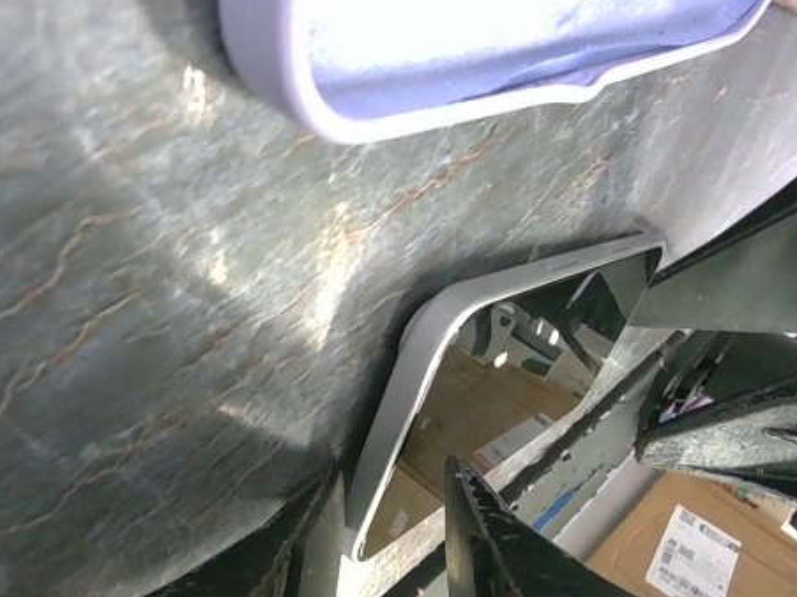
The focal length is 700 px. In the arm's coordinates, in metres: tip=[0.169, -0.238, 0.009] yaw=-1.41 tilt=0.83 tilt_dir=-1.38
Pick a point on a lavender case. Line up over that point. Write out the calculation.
Lavender case: at (371, 50)
Spot straight below the gripper: (385, 473)
Gap right in the picture ~ 0.000 m
Gap up in the picture ~ 0.089 m
Picture right, in the arm's axes = (cos(yaw), sin(yaw)) = (cos(-1.41), sin(-1.41)) = (0.160, -0.987)
Picture up, in the arm's axes = (-sin(yaw), cos(yaw)) = (0.987, 0.160)
Move = gap right * picture right + gap up * picture up = 0.000 * (0.160, -0.987) + 0.089 * (0.987, 0.160) = (0.088, 0.014) m
Goal = tip + move = (0.169, -0.238) + (0.088, 0.014) = (0.257, -0.224) m
Distance to move = sqrt(0.088**2 + 0.014**2) = 0.089 m
Lined up already (within 0.02 m)? 0.089 >= 0.02, so no
